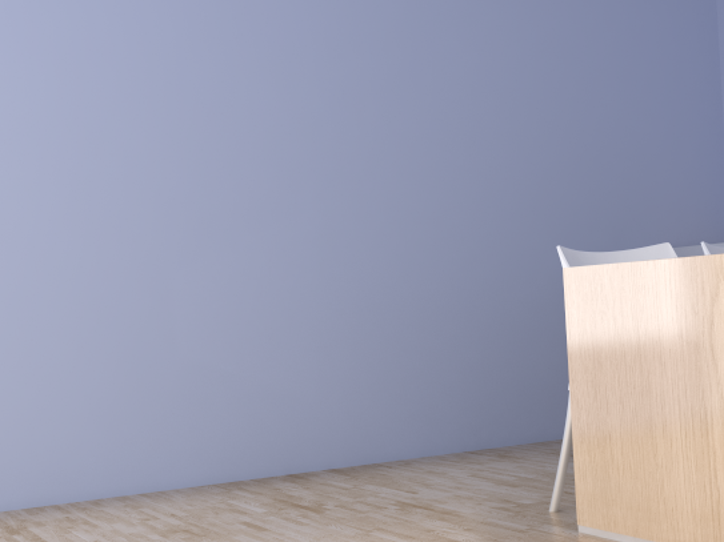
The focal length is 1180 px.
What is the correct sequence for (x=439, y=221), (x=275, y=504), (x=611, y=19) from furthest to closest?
(x=611, y=19) → (x=439, y=221) → (x=275, y=504)

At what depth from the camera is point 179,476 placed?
4.44 m

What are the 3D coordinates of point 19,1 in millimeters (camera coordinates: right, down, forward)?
(-1214, -955, 4264)

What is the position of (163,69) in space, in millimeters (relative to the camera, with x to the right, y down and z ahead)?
(-746, -757, 4493)

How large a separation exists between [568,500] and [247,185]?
1.79 metres

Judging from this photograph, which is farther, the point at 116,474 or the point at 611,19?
the point at 611,19

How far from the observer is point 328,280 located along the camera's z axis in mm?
4764

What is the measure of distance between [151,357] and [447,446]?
1.34 metres

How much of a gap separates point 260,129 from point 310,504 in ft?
5.06

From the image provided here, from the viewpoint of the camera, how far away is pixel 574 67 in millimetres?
5396

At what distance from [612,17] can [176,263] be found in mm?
2434

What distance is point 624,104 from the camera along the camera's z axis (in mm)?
5525

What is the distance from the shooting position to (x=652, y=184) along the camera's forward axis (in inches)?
220

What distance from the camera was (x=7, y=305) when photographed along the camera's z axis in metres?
4.19

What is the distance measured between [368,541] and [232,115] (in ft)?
6.57

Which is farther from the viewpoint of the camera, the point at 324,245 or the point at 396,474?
the point at 324,245

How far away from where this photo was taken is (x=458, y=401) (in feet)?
16.5

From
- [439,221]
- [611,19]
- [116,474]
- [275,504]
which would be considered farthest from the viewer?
[611,19]

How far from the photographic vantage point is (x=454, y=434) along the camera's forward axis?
16.4 feet

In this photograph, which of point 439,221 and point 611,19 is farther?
point 611,19

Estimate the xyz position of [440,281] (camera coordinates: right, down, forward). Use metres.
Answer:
(0.33, 0.05, 5.01)

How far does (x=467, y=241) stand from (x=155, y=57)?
1523 millimetres

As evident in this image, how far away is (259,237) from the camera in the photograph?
15.2 feet
